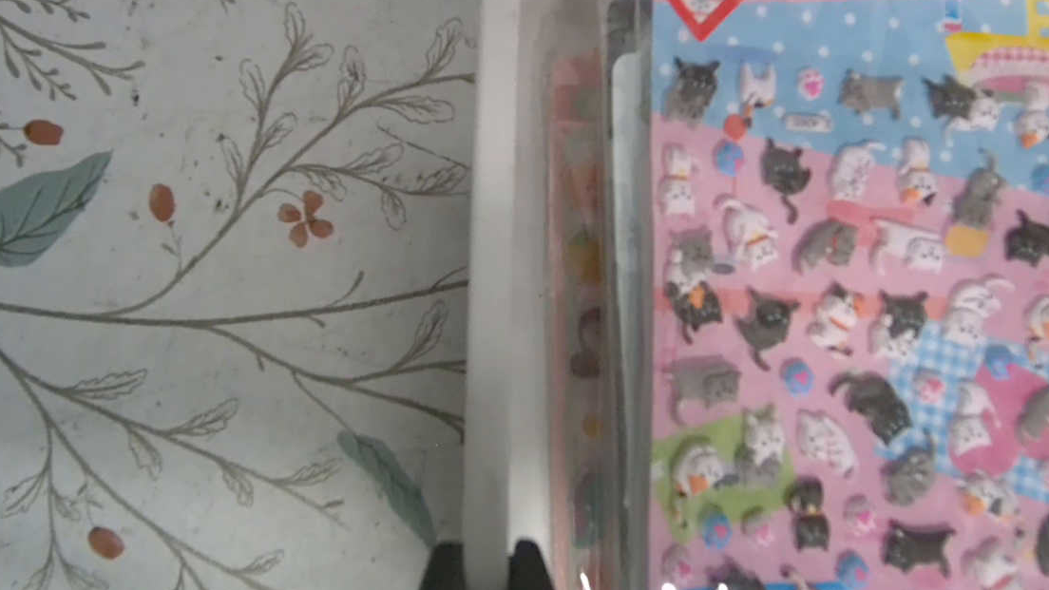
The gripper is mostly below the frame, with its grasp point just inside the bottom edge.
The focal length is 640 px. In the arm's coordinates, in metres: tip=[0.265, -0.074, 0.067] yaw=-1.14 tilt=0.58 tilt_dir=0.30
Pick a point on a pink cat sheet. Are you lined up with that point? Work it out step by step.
Pink cat sheet: at (877, 553)
Spot straight below the gripper: (460, 473)
Gap right in the image ≈ 0.072 m
Gap up in the image ≈ -0.004 m
Image right, in the arm's axes = (cos(yaw), sin(yaw)) = (cos(-1.14), sin(-1.14)) = (0.418, -0.909)
Image up, in the arm's axes = (-sin(yaw), cos(yaw)) = (0.909, 0.418)
Move = gap right × image right + gap up × image up = 0.072 × (0.418, -0.909) + (-0.004) × (0.909, 0.418) = (0.026, -0.067) m
Target = tip + move = (0.265, -0.074) + (0.026, -0.067) = (0.291, -0.141) m
Length of the move = √(0.026² + (-0.067)²) = 0.072 m
Lined up (within 0.02 m)? 0.072 ≥ 0.02, so no
